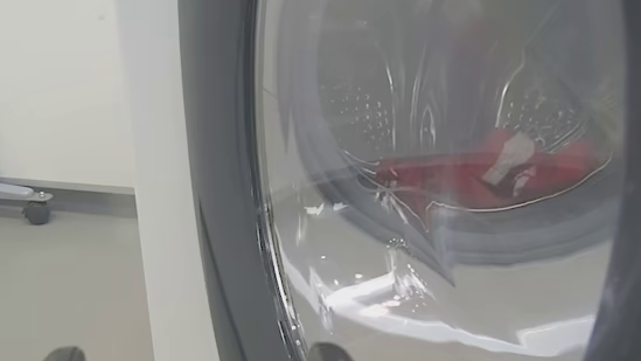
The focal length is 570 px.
please estimate depth for the spot at column 154, row 19
(Unit: inches) No need to be exact.
16
Compare the spot at column 48, row 243 with the spot at column 139, row 88: which one is closer to the camera?
spot at column 139, row 88
What's the camera's distance to the spot at column 88, row 290, in inches? No need to be exact.
34
The spot at column 88, row 134 vs the spot at column 158, row 166: how much deeper into the scene is the first, in inches? No need to be exact.
23
Could you check if the spot at column 97, row 297 is closer to the camera than 40 inches?
yes
